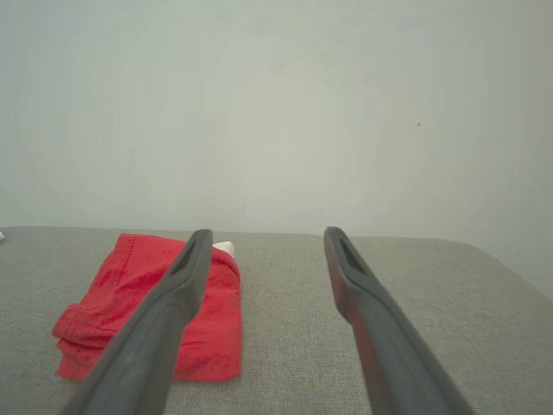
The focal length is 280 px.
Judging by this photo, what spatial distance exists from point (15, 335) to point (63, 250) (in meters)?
0.207

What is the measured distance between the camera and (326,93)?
0.613 metres

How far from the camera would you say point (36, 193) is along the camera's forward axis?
2.454 ft

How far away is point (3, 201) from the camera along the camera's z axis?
766 millimetres

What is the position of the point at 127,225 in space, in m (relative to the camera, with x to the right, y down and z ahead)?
(-0.392, 0.048, 0.737)

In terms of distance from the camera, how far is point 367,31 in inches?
22.73

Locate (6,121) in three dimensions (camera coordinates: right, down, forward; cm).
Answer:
(-68.2, -21.7, 70.3)

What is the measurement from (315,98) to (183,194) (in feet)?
1.258

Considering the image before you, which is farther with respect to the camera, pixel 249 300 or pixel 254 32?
pixel 254 32

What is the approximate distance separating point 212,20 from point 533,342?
0.739 metres

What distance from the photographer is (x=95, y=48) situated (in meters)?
0.638

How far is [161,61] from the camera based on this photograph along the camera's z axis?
2.070 ft

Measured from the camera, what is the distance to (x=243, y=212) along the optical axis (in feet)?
2.304

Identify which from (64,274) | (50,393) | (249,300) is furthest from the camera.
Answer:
(64,274)

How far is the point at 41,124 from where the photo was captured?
2.279 feet

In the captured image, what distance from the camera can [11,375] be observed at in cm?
23.8

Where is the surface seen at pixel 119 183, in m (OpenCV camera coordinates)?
(-0.396, -0.061, 0.714)

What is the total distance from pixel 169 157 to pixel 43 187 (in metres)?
0.373

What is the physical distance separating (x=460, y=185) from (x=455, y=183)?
1.3 cm

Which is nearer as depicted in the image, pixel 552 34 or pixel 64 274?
pixel 64 274

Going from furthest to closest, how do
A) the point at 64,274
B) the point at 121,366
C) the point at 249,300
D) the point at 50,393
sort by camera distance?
the point at 64,274
the point at 249,300
the point at 50,393
the point at 121,366

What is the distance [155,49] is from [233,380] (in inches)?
26.24
